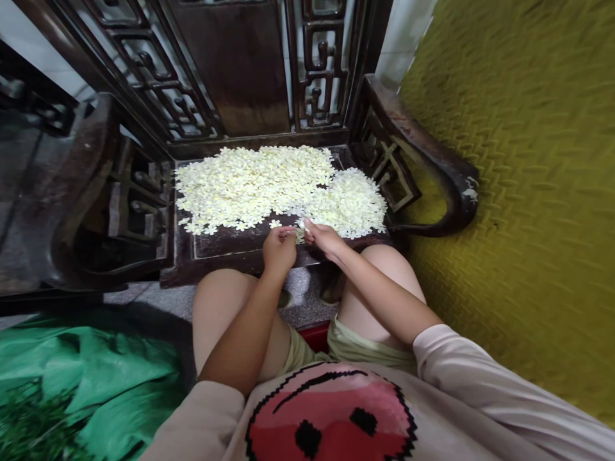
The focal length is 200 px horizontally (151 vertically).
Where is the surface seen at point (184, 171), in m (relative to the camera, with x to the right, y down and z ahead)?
(-0.352, -0.223, 0.584)

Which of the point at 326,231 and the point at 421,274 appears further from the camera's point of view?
the point at 421,274

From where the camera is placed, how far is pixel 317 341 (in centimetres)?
43.0

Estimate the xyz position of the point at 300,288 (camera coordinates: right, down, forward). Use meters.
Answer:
(-0.027, 0.303, 0.798)

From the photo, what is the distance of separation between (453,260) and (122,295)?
111.7cm

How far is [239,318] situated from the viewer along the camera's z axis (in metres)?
0.280

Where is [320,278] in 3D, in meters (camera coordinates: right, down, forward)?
(0.050, 0.255, 0.813)

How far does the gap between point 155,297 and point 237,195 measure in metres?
0.675

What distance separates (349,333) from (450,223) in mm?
309

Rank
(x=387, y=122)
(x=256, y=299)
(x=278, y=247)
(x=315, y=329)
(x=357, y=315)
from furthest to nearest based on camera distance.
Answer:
1. (x=315, y=329)
2. (x=387, y=122)
3. (x=357, y=315)
4. (x=278, y=247)
5. (x=256, y=299)

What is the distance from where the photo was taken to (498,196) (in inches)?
11.30

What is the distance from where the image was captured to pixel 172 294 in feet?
2.606

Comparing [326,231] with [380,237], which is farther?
[380,237]

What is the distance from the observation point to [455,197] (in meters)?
0.309

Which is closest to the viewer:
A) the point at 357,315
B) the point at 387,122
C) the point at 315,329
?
the point at 357,315

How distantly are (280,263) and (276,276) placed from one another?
26 millimetres

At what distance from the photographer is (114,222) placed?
14.45 inches

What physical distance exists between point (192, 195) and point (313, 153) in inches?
15.15

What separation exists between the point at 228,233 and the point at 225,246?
47mm

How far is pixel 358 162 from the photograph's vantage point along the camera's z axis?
0.612m

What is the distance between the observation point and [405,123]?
0.401 meters

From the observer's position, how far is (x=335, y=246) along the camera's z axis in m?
0.350
